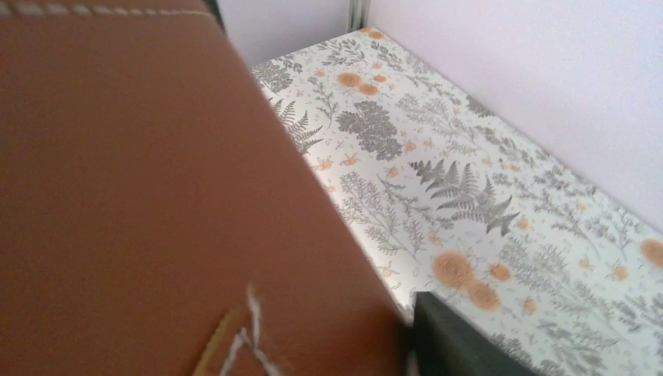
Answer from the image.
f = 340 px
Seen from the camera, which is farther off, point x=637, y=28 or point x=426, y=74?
Point x=426, y=74
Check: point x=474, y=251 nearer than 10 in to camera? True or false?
False
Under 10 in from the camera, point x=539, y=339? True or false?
False
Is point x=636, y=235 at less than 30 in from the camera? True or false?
True
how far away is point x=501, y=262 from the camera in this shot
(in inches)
15.6 in
